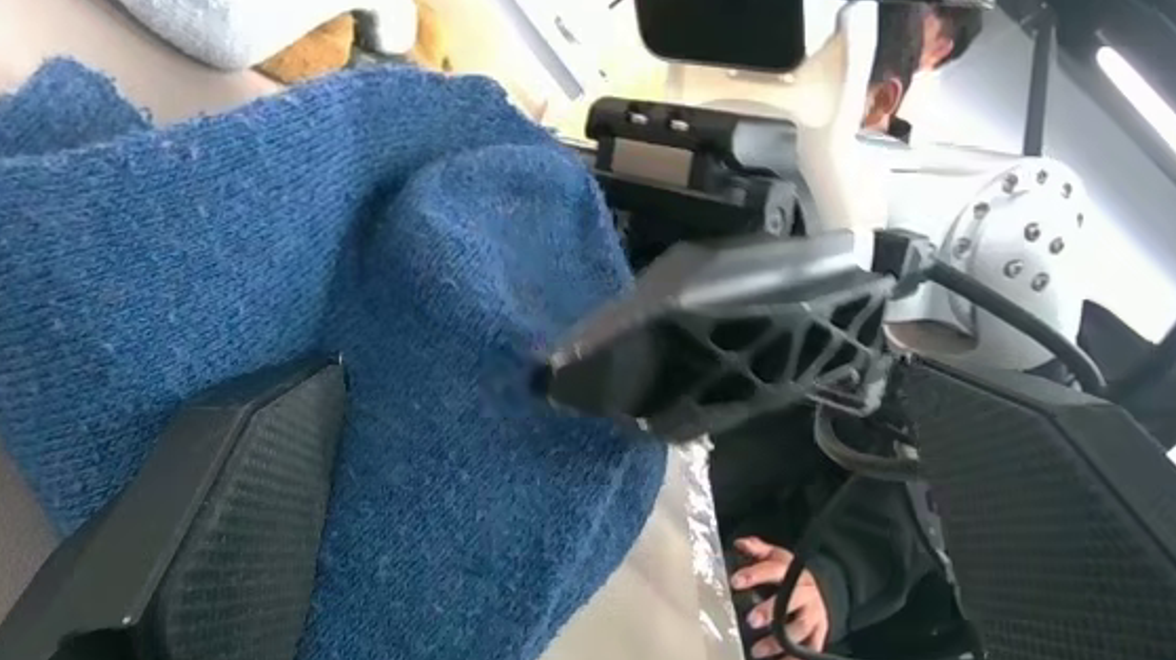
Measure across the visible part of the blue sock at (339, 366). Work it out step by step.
Physical size ≈ 9.3 cm
Endpoints: (42, 68), (578, 605)
Size in the image = sqrt((578 - 42)^2 + (605 - 68)^2) = 759 px
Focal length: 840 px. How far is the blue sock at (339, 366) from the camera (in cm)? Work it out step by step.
Depth = focal length * physical size / size in the image = 840 * 9.3 / 759 = 10.3 cm
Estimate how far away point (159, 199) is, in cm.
8.0
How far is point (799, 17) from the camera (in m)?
0.14
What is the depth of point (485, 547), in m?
0.10
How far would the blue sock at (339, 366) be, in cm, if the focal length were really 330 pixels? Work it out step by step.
Depth = focal length * physical size / size in the image = 330 * 9.3 / 759 = 4.0 cm
